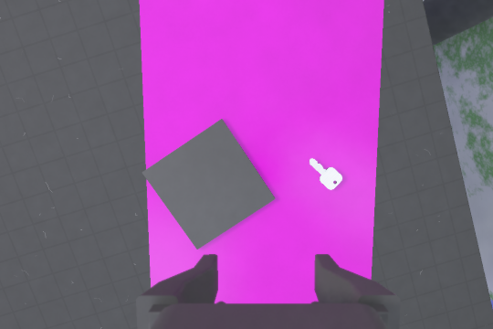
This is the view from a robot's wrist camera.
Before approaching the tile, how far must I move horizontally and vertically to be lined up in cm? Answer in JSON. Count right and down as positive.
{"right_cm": -5.7, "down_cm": -2.1}
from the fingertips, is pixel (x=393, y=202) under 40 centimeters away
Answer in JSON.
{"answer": true}
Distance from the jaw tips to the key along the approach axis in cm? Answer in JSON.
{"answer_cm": 16.3}
